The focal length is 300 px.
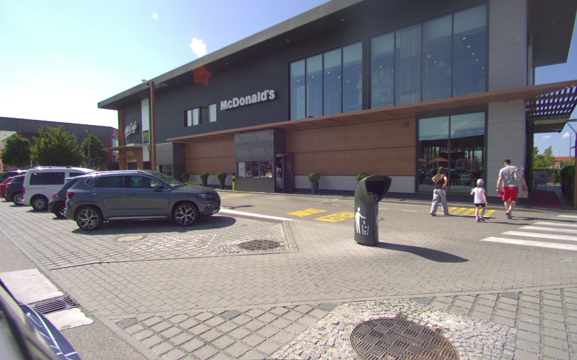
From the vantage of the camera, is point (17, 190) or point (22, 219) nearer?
point (22, 219)

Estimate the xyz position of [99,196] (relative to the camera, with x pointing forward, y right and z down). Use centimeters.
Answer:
(826, -508, 45)

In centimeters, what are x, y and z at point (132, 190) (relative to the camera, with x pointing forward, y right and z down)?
(831, -418, 31)

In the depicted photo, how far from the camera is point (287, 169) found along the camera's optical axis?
1865 centimetres

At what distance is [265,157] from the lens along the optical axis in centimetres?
1834

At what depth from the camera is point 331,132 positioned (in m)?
16.5

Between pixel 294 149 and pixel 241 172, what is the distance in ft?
13.7

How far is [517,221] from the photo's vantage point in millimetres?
8304

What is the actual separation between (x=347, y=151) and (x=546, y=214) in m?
8.44

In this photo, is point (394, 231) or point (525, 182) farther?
point (525, 182)

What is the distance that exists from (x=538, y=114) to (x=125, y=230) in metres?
18.9

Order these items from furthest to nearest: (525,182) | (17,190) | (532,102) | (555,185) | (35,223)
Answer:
(555,185), (17,190), (532,102), (35,223), (525,182)

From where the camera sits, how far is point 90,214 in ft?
27.8

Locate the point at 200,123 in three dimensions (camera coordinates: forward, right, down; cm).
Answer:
(2519, -699, -453)

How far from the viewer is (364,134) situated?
15.3 metres

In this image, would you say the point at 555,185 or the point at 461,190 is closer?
the point at 461,190

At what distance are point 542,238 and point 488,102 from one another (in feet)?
23.9

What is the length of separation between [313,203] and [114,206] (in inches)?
331

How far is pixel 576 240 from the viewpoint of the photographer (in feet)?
19.8

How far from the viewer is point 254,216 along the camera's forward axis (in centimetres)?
1003

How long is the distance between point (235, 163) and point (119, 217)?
45.3ft

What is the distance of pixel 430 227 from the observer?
786 centimetres

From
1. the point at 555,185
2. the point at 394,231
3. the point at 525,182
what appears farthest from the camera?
the point at 555,185
